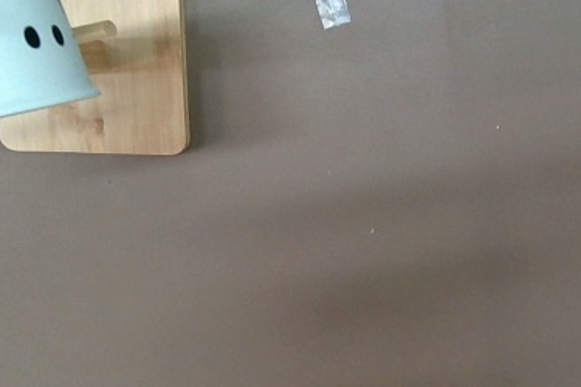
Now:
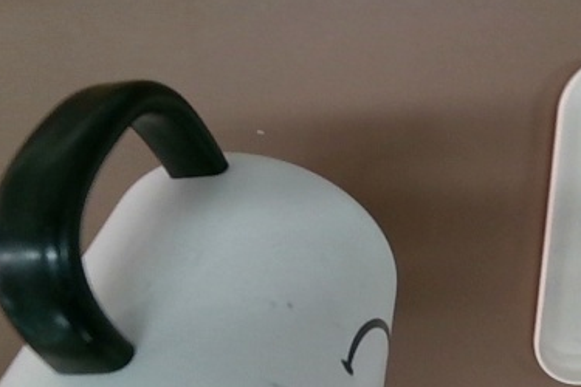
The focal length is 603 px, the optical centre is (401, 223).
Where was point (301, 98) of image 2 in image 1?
[523, 102]
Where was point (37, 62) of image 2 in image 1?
[356, 98]
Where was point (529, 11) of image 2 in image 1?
out of view
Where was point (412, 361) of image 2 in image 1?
out of view
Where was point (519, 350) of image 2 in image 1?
out of view
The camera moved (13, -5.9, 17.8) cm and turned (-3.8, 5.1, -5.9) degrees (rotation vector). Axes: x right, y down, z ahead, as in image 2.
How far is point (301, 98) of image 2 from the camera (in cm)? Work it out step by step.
Match in image 1: (523, 102)
Lens distortion: small
Corrected for the turn = (523, 102) rotated by (3.8, -5.1, 5.9) degrees = (483, 72)
Disparity in x = 483 − 301 = 182 px
Pixels from centre = 483 − 401 = 82 px
Depth = (focal length × move right − pixels from centre × move ahead) ÷ disparity = (603 × 13 − 82 × 17.8) ÷ 182 = (7839 − 1459.6) ÷ 182 = 6379.4 ÷ 182 = 35.1 cm
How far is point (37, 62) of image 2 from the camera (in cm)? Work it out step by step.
Match in image 1: (356, 98)
Lens distortion: small
Corrected for the turn = (356, 98) rotated by (3.8, -5.1, 5.9) degrees = (316, 47)
Disparity in x = 316 − 37 = 279 px
Pixels from centre = 316 − 401 = -85 px
Depth = (focal length × move right − pixels from centre × move ahead) ÷ disparity = (603 × 13 − (-85) × 17.8) ÷ 279 = (7839 − (-1513)) ÷ 279 = 9352 ÷ 279 = 33.5 cm
